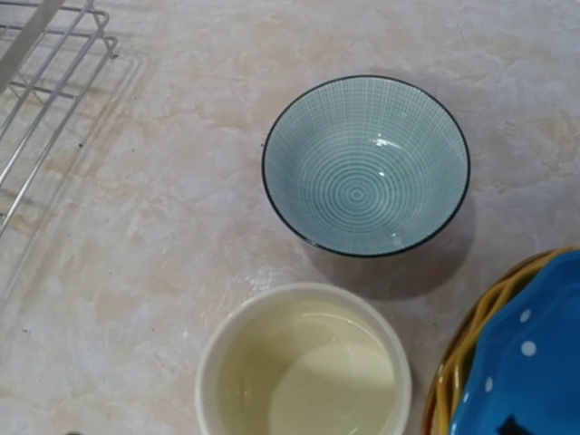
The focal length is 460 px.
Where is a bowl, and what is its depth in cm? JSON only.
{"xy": [365, 159], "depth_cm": 29.0}
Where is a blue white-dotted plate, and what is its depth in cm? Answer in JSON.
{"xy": [522, 390], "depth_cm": 19.3}
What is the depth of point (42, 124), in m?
0.370
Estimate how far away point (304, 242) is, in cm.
29.4
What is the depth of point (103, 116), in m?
0.361
